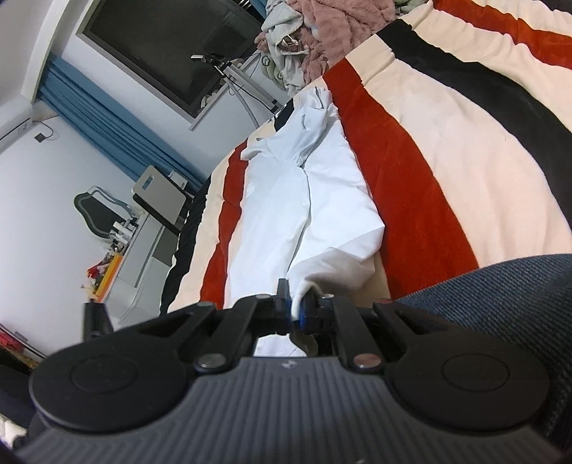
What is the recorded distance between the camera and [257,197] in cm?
52.8

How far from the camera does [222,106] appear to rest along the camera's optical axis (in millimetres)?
1809

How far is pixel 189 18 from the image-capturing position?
4.655ft

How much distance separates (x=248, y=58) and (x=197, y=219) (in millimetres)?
1409

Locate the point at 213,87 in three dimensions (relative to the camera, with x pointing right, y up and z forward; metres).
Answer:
(-0.587, 1.028, 1.794)

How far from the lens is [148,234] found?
149.2cm

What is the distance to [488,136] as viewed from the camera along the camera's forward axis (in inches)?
8.68

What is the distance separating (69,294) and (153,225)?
732 millimetres

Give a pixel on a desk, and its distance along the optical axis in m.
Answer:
[150,228], 1.520 m

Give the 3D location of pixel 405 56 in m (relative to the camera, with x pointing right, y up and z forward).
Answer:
(0.251, 0.361, 0.461)

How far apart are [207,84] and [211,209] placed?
1.516 metres

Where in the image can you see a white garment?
(304, 199)

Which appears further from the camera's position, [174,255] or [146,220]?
[146,220]

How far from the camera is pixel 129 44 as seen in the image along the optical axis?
1465mm

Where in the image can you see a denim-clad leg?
(501, 303)

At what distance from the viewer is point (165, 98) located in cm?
174.9

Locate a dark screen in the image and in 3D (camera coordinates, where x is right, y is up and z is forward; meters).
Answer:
(167, 46), at (-0.939, 1.335, 1.548)

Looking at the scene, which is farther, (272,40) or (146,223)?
(146,223)

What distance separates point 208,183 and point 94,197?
135.2cm

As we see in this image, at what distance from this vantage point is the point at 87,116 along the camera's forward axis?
5.258 ft

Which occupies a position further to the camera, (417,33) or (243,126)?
(243,126)
